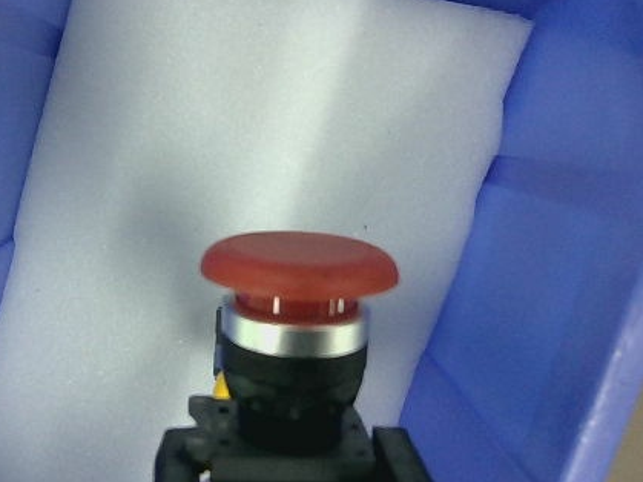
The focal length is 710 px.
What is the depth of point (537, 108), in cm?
25.4
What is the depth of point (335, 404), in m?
0.148
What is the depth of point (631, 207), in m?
0.187
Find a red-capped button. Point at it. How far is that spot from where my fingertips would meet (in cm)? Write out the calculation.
Where the fingertips would meet: pixel (284, 470), depth ≈ 16.0 cm
Red-capped button: pixel (287, 275), depth ≈ 14.8 cm
Ahead = object depth - fingertip depth = 14.8 - 16.0 = -1.2 cm
Right of the fingertips ≈ 0.0 cm
Down from the fingertips ≈ -4.5 cm
Total distance = √(ahead² + right² + down²) = √((-1.2)² + 0.0² + (-4.5)²) = 4.7 cm
